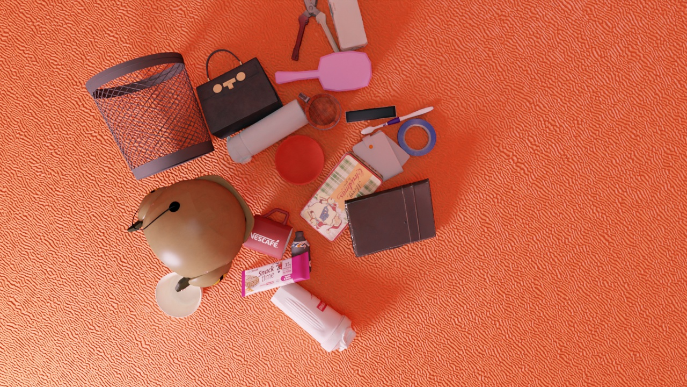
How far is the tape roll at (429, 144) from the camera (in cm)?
120.5
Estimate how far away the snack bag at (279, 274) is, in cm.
120.4
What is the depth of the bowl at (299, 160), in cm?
120.9
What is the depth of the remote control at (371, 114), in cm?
120.6
